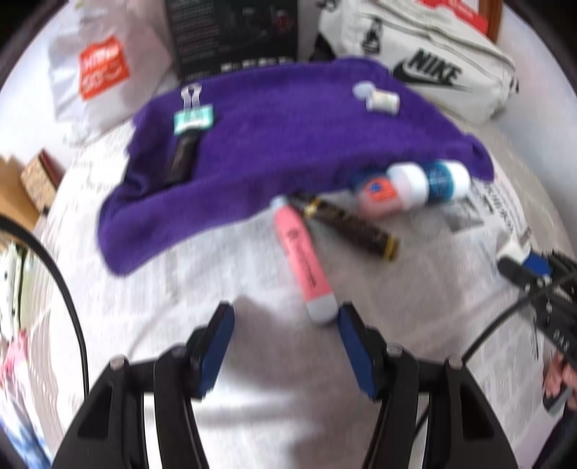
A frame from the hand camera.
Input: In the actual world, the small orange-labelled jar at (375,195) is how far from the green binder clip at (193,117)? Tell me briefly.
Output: Roughly 197 millimetres.
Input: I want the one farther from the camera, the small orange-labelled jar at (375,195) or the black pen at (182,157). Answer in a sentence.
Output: I think the black pen.
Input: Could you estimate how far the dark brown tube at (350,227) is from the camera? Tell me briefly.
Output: Looks like 135 millimetres.
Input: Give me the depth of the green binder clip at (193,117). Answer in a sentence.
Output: I'd estimate 191 millimetres.
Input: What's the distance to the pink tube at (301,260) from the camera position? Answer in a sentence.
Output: That's 127 millimetres.
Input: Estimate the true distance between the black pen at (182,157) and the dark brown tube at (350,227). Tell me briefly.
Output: About 150 millimetres, straight-line.
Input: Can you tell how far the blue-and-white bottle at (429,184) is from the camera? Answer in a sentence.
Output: It's about 129 millimetres away.
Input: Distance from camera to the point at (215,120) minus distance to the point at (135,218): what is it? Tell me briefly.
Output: 88 millimetres behind.
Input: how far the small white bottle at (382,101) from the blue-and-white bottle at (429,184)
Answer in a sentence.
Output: They're about 138 millimetres apart.
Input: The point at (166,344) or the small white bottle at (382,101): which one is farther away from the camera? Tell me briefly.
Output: Probably the small white bottle at (382,101).
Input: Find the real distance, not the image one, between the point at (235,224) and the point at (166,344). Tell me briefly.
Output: approx 94 millimetres
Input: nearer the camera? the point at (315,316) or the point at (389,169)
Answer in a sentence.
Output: The point at (315,316) is the nearer one.
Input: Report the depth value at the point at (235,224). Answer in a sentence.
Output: That's 153 millimetres.
